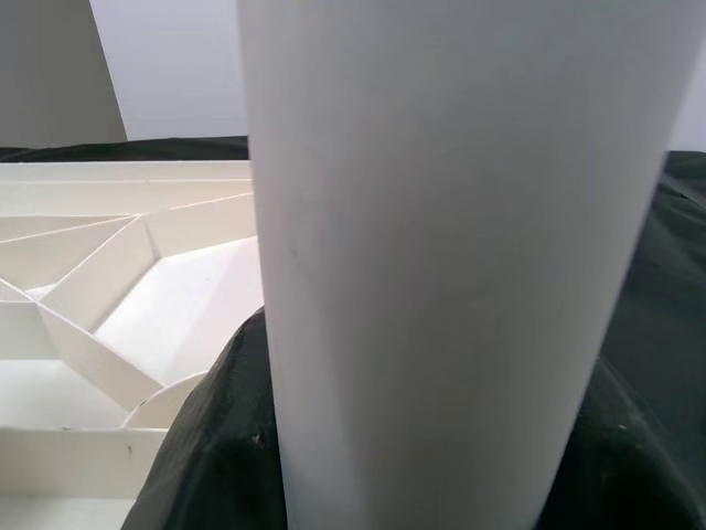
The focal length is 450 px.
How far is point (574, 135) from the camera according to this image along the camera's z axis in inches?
1.80

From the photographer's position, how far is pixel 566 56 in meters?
0.043

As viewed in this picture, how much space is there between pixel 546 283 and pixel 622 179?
14 millimetres

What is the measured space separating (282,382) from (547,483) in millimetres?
38

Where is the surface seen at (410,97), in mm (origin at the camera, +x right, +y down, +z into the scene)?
(6, -16, 45)

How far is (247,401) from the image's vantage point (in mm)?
60

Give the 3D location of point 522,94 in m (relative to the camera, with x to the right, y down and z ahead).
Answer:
(0.017, -0.016, 0.044)

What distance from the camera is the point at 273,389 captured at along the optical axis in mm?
62

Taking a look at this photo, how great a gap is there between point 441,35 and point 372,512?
0.185 feet

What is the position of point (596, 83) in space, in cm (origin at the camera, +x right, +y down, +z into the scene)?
(2.4, -1.7, 4.4)

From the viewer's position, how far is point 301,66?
0.048m

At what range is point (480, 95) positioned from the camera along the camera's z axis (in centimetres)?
4.4

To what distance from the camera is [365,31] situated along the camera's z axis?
4.4 cm

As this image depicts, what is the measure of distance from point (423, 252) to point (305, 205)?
1.5 centimetres

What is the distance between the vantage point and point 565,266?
5.2 centimetres

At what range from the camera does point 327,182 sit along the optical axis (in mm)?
51
